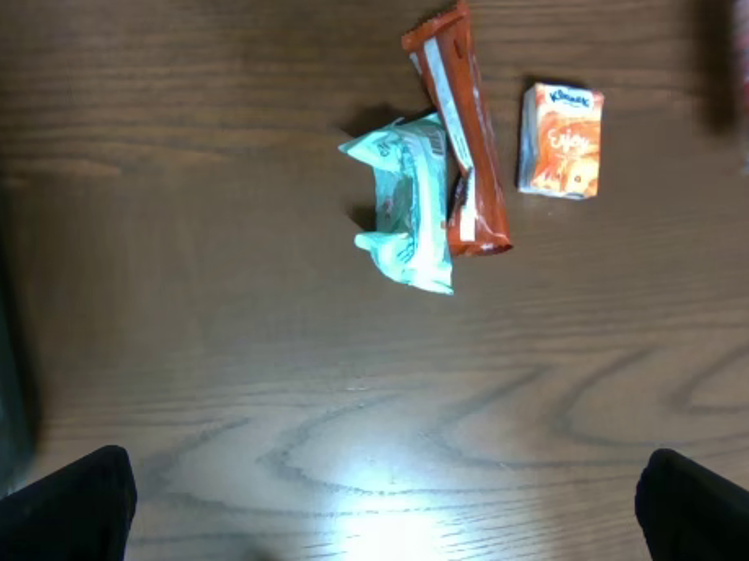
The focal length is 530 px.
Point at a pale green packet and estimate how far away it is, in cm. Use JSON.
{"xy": [402, 149], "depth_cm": 33.5}
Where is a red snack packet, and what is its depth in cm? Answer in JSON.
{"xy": [438, 43], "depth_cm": 36.4}
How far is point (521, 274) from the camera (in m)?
0.391
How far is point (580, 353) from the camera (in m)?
0.396
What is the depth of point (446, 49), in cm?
36.2
